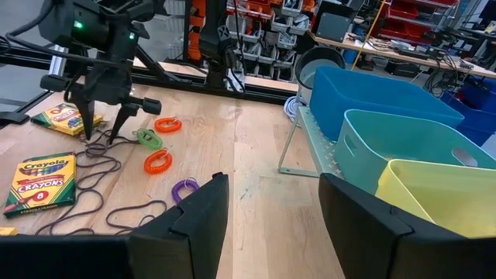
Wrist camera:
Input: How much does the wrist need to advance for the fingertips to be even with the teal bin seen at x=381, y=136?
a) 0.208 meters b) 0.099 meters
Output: a
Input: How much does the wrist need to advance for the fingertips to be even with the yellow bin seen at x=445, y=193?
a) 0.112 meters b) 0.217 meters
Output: a
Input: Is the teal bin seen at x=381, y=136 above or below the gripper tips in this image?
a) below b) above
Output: b
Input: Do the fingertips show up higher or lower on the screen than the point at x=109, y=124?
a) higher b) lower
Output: b
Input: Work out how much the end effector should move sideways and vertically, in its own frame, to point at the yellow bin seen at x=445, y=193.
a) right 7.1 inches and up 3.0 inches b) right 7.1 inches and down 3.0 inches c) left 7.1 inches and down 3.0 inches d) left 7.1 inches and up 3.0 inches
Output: b
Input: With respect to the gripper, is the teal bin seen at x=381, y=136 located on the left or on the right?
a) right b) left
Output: a
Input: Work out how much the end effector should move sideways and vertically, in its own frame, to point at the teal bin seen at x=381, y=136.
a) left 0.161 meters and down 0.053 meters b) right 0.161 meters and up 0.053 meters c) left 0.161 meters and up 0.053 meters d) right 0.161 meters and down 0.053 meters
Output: d
